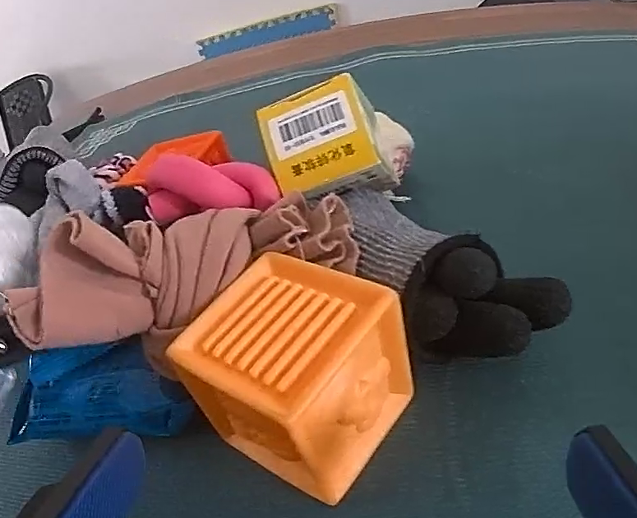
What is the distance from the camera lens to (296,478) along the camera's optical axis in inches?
6.10

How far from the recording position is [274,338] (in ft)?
0.466

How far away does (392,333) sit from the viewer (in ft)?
0.491

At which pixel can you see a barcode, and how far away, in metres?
(321, 135), 0.209 metres

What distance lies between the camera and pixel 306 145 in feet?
0.694

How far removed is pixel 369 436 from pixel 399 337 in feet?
0.117

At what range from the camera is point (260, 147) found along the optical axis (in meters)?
0.396

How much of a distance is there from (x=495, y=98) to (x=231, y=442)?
32.9cm

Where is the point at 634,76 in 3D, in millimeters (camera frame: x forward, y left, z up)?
(369, -281, 170)

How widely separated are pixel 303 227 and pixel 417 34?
0.484m

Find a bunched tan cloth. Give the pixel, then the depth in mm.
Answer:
(132,283), 164 mm

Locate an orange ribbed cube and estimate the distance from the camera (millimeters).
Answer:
(301, 373), 132 millimeters

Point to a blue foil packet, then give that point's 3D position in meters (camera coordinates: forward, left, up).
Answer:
[91, 398], at (0.190, 0.095, -0.057)

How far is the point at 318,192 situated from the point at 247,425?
10.7 centimetres

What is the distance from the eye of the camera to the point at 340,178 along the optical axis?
0.211 meters

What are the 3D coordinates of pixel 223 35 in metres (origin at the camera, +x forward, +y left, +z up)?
(1.909, 0.401, 0.918)

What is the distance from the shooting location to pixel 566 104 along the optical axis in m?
0.342

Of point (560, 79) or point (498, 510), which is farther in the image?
point (560, 79)

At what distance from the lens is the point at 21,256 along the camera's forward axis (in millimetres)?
152

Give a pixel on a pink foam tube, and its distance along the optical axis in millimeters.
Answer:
(206, 188), 217 millimeters

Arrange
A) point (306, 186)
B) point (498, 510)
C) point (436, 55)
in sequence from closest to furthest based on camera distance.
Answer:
point (498, 510) < point (306, 186) < point (436, 55)

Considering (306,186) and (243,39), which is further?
(243,39)
